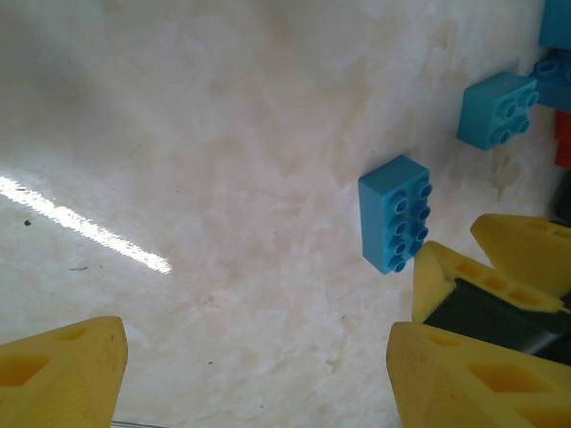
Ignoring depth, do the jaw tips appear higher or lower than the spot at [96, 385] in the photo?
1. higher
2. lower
1
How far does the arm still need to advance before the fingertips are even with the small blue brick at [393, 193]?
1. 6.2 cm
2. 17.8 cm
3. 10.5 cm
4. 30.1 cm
3
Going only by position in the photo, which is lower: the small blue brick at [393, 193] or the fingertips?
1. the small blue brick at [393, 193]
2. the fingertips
2
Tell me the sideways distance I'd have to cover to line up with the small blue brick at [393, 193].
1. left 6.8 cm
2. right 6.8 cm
2
